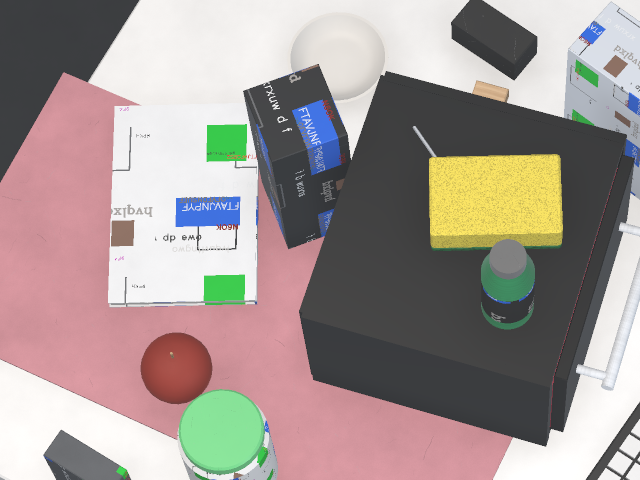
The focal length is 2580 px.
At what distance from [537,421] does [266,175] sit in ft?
1.089

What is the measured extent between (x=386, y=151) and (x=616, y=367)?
27.5cm

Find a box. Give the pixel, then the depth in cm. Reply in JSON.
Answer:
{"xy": [299, 151], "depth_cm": 221.4}

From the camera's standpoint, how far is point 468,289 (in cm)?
219.7

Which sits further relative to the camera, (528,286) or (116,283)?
(116,283)

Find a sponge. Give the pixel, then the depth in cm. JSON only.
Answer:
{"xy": [495, 201], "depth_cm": 218.5}

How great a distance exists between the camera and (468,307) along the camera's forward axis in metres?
2.191

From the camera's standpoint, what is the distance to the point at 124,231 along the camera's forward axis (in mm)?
2403

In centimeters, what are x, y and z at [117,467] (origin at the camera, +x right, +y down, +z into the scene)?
(-17.6, 19.8, 223.8)

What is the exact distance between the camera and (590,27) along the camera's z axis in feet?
7.371

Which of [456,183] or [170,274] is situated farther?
[170,274]

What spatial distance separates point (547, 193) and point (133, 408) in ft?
1.451

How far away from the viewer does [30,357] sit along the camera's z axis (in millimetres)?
2373

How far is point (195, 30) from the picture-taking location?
2.494m

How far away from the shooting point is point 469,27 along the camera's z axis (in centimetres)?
243.4

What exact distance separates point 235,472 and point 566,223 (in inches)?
13.99

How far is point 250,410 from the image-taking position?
2.209 meters

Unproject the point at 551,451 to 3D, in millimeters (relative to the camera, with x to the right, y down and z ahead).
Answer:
(208, 190, 2311)
